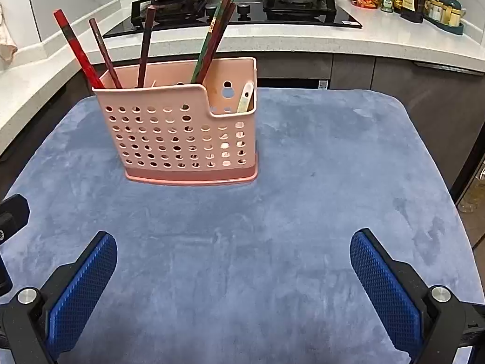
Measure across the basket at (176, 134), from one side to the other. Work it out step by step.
True size ≈ 16.0 cm
Opposite edges: (174, 61), (180, 185)
Apparent size = √((180 − 174)² + (185 − 61)²) = 124 px
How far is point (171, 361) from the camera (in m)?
0.211
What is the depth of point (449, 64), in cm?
61.5
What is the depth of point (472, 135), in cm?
77.6
